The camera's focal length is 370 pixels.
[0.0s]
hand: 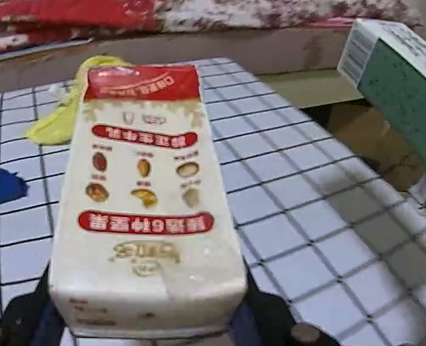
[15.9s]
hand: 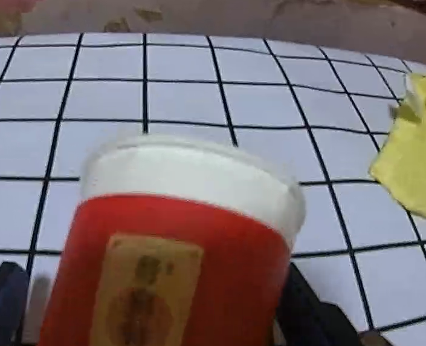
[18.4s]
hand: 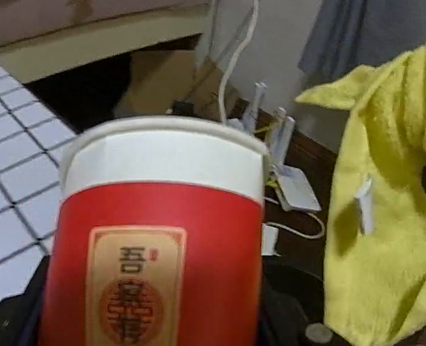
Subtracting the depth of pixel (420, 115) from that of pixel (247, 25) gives 34 inches.
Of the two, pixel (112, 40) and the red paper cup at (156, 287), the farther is pixel (112, 40).
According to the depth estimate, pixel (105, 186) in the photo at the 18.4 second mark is 3 inches from the camera.
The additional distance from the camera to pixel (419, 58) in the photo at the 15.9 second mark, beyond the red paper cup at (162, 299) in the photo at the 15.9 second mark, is 11 inches.
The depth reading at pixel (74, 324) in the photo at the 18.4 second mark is 3 inches.
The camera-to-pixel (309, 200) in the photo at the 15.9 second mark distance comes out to 7 inches.
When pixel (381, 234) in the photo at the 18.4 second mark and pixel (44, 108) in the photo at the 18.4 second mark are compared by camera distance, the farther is pixel (44, 108) in the photo at the 18.4 second mark.
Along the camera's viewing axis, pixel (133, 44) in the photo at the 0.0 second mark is 22 inches out.
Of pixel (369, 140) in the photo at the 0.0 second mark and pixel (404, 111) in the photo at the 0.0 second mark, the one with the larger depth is pixel (369, 140) in the photo at the 0.0 second mark.
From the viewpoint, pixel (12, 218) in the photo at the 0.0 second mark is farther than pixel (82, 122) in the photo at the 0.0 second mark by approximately 6 inches.
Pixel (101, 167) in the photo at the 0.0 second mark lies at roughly 4 inches from the camera.
